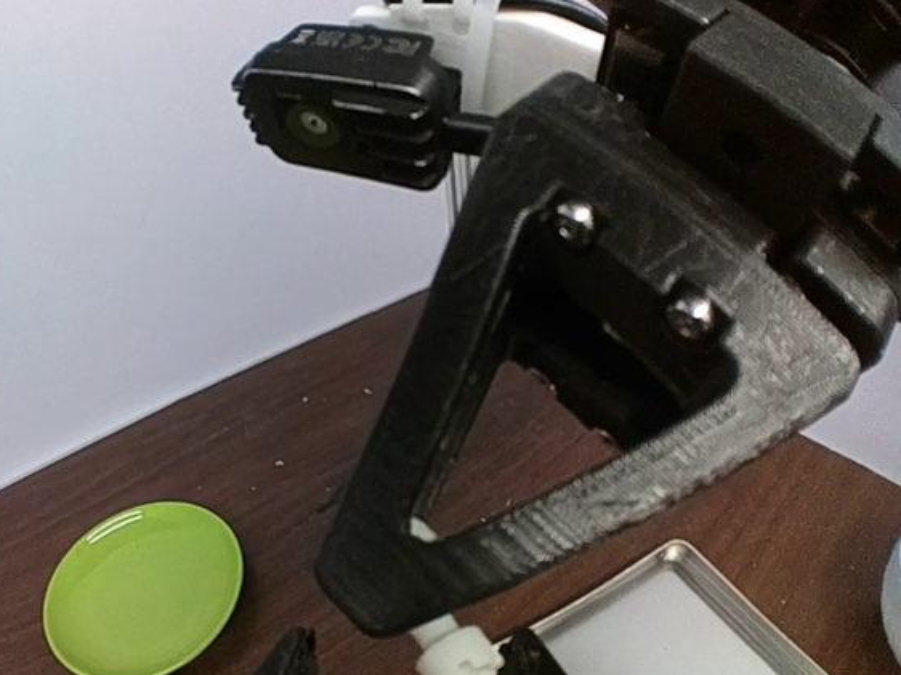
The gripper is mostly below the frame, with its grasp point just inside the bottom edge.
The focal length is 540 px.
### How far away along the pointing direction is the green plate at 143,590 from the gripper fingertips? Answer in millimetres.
Approximately 164 millimetres.

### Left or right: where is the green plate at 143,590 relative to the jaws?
Confirmed: left.

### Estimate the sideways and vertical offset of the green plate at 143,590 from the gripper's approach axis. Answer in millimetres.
It's 177 millimetres to the left and 176 millimetres down in the gripper's frame.

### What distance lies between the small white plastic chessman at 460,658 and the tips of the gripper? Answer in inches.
Distance is 1 inch.

